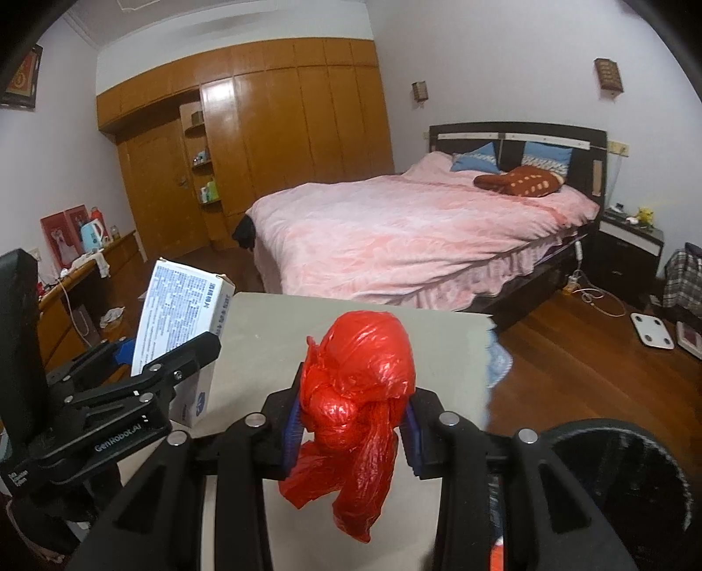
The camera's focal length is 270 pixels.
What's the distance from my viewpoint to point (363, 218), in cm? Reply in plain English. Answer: From where the picture was taken, point (363, 218) is about 93.8 centimetres away.
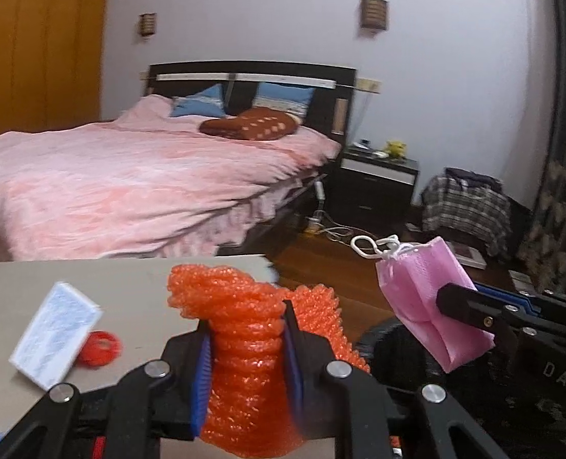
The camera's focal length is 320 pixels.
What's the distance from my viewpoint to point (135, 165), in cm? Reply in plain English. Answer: From where the picture was taken, point (135, 165) is about 91.4 centimetres away.
